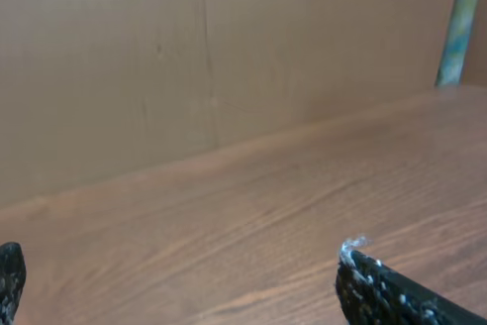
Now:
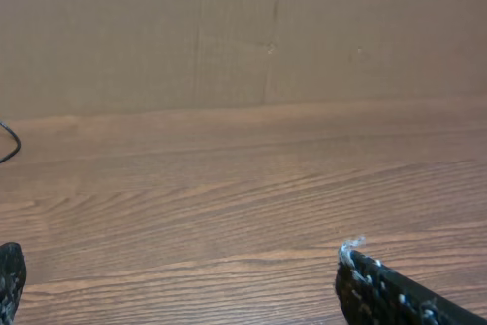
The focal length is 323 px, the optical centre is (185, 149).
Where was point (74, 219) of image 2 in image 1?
[55, 307]
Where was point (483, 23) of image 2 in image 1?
[386, 41]
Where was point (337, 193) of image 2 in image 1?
[292, 225]
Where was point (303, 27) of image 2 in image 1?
[237, 74]
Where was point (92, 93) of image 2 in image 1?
[55, 172]
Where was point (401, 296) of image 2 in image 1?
on the gripper
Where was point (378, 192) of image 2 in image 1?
[328, 215]
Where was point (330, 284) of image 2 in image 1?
[296, 318]
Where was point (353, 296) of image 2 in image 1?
on the gripper
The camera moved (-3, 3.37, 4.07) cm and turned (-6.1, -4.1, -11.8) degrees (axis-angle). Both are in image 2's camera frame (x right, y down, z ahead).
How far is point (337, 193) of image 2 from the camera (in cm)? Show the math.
Same point in image 1: (292, 225)
Lens distortion: small
With the camera's turn undone = (292, 225) rotated by (6.1, 4.1, 11.8) degrees = (301, 214)
Parallax in x = 301 - 337 = -36 px
Pixels from centre = 301 - 185 = 116 px
Depth = (focal length * move right - pixels from centre * move ahead) / parallax = (323 * (-3) - 116 * 4.07) / (-36) = (-969 - 472.12) / (-36) = -1441.12 / (-36) = 40.0 cm
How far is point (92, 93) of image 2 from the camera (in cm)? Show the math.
Same point in image 1: (55, 172)
Lens distortion: small
With the camera's turn undone = (55, 172) rotated by (6.1, 4.1, 11.8) degrees = (82, 114)
Parallax in y = 114 - 93 = 21 px
Pixels from centre = 114 - 149 = -35 px
Depth = (focal length * move down - pixels from centre * move ahead) / parallax = (323 * 3.37 - (-35) * 4.07) / 21 = (1088.51 - (-142.45)) / 21 = 1230.96 / 21 = 58.6 cm
